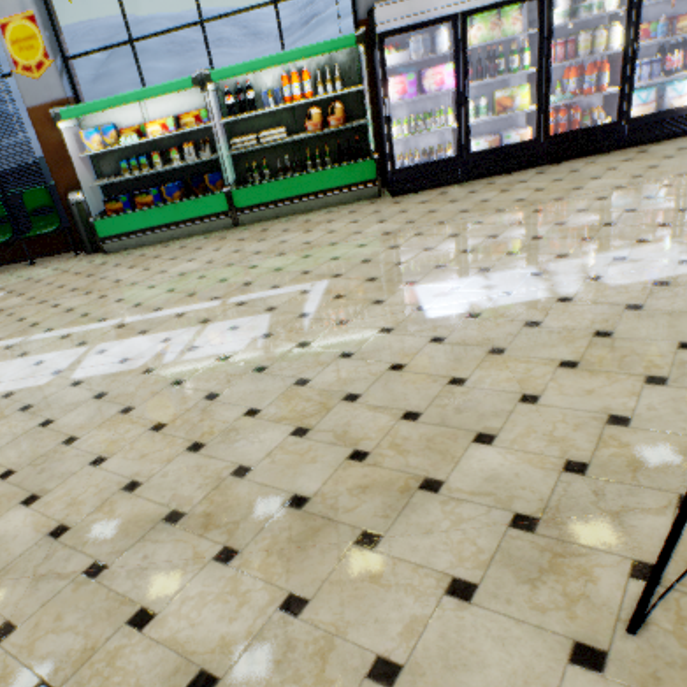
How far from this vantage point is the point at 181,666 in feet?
5.98

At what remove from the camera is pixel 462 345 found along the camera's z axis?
3.90 meters

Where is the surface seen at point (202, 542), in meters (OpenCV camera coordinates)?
(-0.65, 0.91, 2.42)

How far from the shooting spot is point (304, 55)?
8008mm

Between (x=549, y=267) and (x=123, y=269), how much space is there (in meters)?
5.50

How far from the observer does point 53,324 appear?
598cm

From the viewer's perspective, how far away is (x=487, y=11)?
7926 millimetres

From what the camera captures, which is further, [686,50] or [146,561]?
[686,50]

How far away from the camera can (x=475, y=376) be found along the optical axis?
3.48m

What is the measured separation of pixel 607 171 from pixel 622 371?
516 cm

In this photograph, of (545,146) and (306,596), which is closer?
(306,596)

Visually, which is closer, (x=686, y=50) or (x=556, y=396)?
(x=556, y=396)

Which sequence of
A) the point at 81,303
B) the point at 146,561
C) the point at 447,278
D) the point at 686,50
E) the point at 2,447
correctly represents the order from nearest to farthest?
1. the point at 146,561
2. the point at 2,447
3. the point at 447,278
4. the point at 81,303
5. the point at 686,50

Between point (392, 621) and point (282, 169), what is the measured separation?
7907mm

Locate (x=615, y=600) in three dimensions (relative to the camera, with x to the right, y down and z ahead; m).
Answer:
(0.91, 0.87, 1.93)

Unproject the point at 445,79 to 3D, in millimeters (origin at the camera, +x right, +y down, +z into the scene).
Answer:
(1274, -3422, 8360)

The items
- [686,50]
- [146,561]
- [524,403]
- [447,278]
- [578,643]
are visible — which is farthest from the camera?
[686,50]

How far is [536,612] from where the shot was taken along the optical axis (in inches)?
75.1

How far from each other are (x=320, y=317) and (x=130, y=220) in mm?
5195

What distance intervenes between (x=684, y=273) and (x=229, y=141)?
6.79 meters

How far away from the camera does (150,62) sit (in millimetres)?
78903

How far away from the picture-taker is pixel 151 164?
893 centimetres

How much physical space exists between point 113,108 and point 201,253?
7.97 feet
